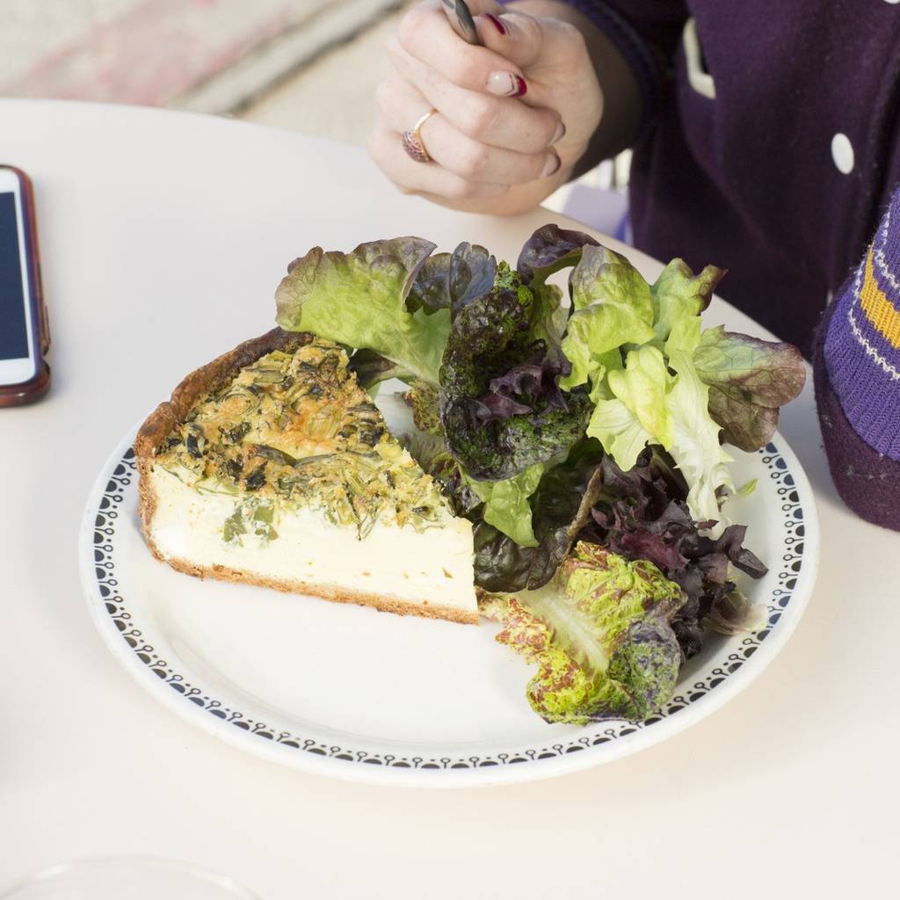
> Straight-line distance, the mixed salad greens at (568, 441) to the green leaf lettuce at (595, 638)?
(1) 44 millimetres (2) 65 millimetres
(2) 65 millimetres
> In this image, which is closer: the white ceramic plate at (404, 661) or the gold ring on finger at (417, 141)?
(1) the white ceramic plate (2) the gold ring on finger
(1) the white ceramic plate
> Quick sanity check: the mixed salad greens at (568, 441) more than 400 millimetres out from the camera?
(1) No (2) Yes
(2) Yes
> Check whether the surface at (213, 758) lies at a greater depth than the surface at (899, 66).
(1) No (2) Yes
(1) No
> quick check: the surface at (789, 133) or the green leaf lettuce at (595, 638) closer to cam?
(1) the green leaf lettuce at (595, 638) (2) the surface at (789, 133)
(1) the green leaf lettuce at (595, 638)
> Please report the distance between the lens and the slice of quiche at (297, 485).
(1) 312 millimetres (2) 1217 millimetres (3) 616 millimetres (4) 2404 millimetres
(3) 616 millimetres
